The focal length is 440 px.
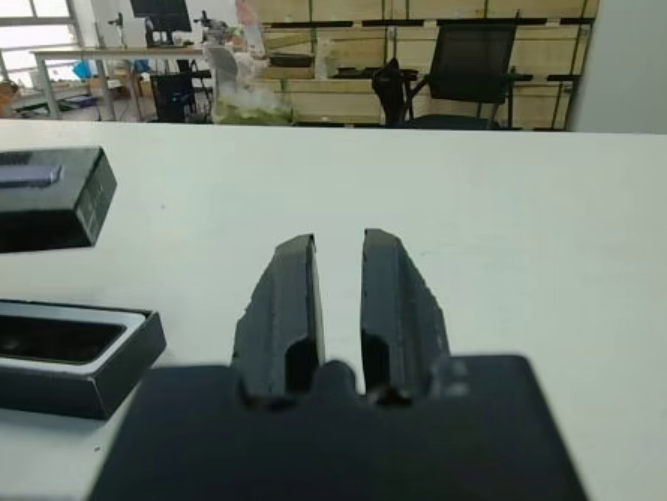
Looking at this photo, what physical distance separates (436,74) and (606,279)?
6.837 ft

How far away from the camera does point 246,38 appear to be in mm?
2677

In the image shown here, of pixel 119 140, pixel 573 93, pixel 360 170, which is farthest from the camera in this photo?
pixel 573 93

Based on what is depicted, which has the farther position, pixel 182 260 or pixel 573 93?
pixel 573 93

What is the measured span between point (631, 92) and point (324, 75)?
1589 mm

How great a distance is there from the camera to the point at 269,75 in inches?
106.98

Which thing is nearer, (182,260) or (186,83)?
(182,260)

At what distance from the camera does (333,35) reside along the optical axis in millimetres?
2548

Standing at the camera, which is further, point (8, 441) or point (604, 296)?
point (604, 296)

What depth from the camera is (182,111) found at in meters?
3.491

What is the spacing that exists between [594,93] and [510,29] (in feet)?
1.818

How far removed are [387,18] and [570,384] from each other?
258.0cm

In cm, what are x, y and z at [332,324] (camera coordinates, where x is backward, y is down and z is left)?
(-23.3, 3.9, 0.1)

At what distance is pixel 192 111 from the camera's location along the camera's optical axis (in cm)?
349.5

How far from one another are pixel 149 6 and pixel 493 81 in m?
2.542

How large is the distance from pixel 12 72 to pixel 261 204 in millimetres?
4542

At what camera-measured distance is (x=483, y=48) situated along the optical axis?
6.587 ft

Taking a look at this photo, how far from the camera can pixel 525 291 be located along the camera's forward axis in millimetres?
255

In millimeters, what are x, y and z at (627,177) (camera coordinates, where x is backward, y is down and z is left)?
(-437, -73, -294)

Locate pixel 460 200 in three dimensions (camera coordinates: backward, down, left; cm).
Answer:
(-39.5, -4.5, -11.4)

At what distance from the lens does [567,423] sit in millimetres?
169

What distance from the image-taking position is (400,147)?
0.580 metres

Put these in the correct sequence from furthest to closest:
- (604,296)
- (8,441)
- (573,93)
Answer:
(573,93)
(604,296)
(8,441)
